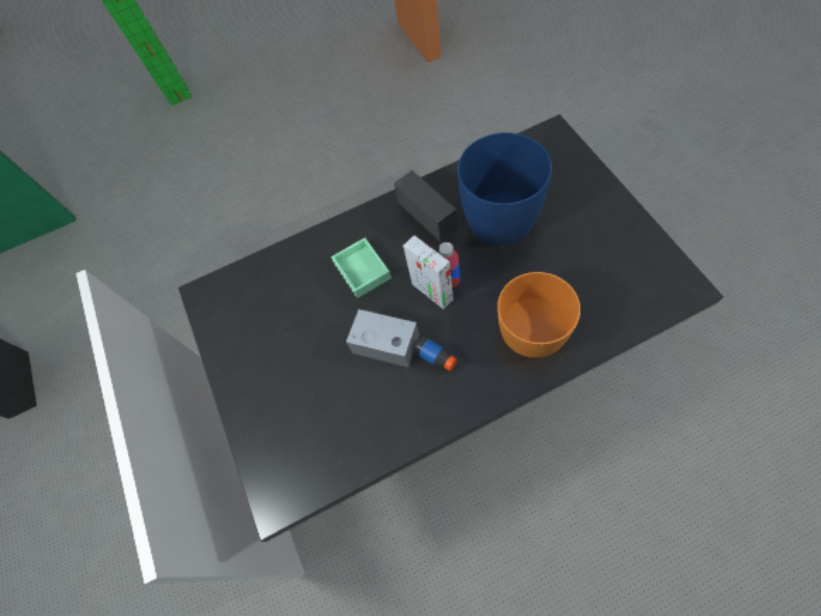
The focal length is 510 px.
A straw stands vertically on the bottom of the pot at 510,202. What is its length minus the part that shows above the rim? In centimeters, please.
17
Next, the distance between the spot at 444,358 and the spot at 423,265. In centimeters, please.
20
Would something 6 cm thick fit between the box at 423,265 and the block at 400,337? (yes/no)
yes
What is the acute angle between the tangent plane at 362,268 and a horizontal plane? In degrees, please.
0
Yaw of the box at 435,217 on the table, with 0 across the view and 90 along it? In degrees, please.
51
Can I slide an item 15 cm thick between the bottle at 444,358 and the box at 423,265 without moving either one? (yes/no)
no
